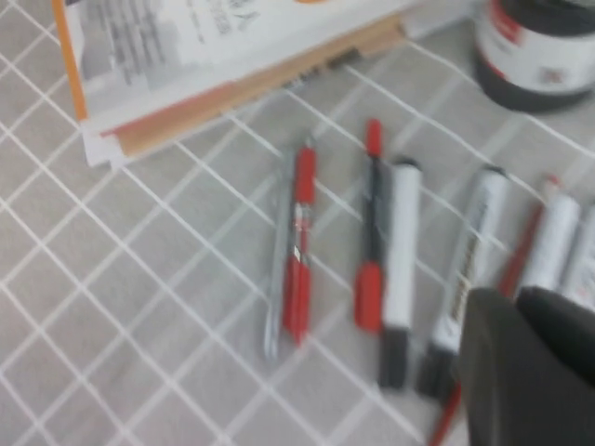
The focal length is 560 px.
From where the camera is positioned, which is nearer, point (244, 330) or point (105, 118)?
point (244, 330)

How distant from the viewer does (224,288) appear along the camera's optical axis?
0.353 metres

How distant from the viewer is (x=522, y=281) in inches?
12.35

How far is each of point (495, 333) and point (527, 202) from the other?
26.5 cm

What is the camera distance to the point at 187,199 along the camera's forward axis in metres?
0.380

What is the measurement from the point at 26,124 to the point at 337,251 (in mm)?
260

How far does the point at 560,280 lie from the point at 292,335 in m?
0.153

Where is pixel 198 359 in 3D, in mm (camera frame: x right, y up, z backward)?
(-56, -79, -342)

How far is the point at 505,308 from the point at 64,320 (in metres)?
0.331

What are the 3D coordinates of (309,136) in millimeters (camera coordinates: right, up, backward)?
(13, 63, -376)

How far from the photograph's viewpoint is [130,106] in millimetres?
363

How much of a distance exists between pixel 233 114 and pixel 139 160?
7.4cm

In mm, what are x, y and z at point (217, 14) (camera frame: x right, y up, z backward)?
(-48, 141, -371)

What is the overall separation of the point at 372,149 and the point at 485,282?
10.6 cm

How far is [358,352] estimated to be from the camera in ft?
1.063

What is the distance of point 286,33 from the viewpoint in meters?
0.355

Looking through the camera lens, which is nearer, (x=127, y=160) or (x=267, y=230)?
(x=267, y=230)

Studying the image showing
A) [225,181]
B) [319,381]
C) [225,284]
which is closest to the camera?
[319,381]

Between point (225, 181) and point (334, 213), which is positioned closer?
point (334, 213)

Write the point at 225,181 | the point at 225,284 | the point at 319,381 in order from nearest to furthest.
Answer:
the point at 319,381
the point at 225,284
the point at 225,181

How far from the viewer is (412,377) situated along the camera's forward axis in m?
0.314

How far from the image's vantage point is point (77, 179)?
403mm

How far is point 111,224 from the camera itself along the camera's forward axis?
38.6cm
